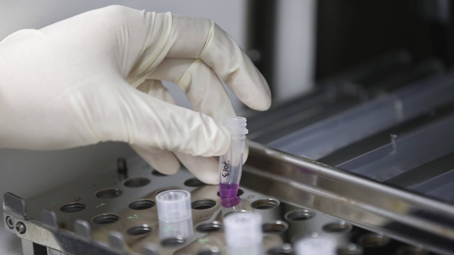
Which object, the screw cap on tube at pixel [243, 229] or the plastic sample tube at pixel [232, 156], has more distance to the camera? the plastic sample tube
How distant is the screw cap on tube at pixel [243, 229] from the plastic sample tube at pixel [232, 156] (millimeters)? approximately 56 millimeters
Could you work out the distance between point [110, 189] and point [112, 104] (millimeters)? approximately 67 millimeters
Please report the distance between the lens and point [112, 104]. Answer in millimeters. approximately 305 millimeters
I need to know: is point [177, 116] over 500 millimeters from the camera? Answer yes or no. no
